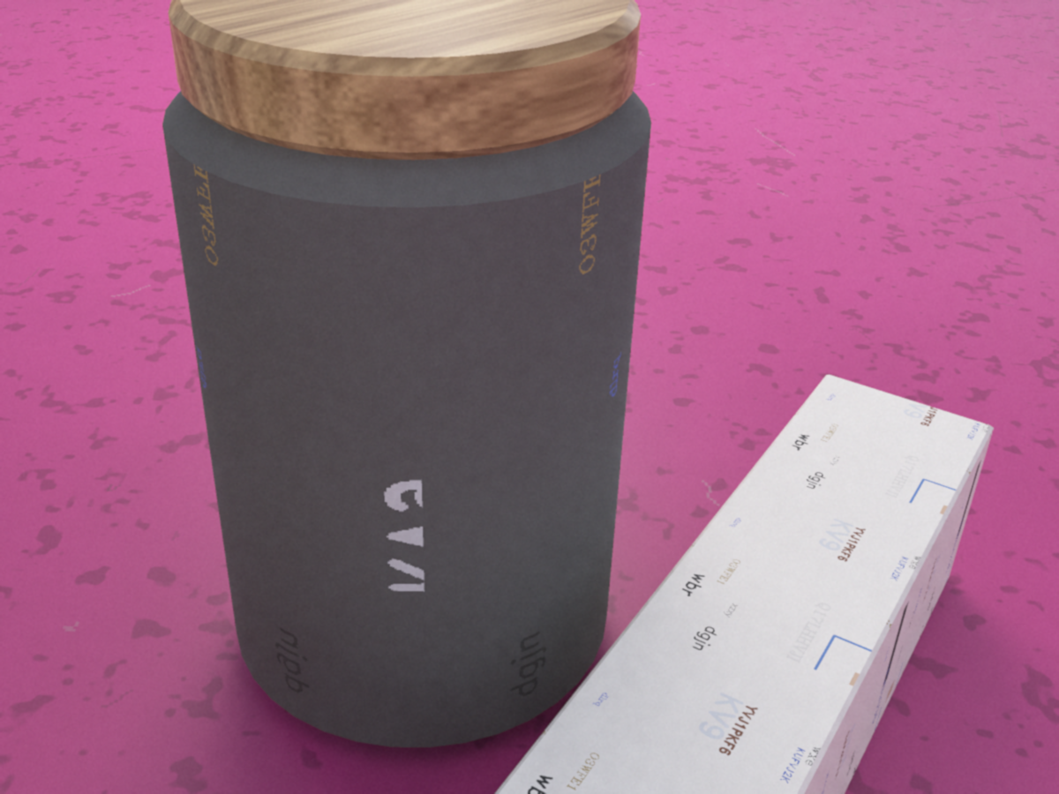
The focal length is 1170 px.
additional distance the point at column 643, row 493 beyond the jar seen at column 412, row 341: 13 cm
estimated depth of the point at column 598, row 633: 25 cm
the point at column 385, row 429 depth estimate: 19 cm
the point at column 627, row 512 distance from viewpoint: 30 cm
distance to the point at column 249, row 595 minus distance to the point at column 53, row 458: -9 cm
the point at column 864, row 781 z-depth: 23 cm
